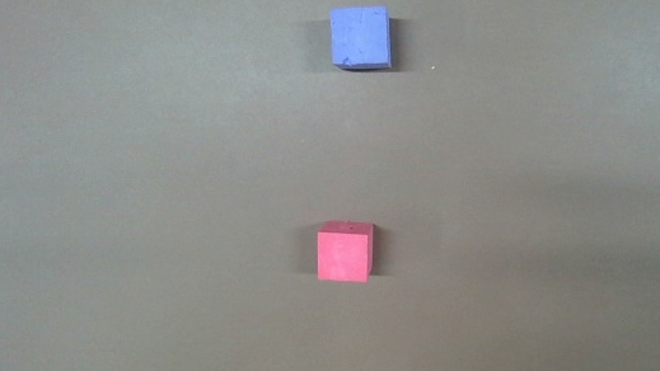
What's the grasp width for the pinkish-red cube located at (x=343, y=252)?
Best guess: 0.066 metres.
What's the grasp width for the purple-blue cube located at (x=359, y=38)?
Best guess: 0.064 metres.
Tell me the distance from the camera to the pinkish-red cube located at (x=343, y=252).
It's about 0.584 metres away.
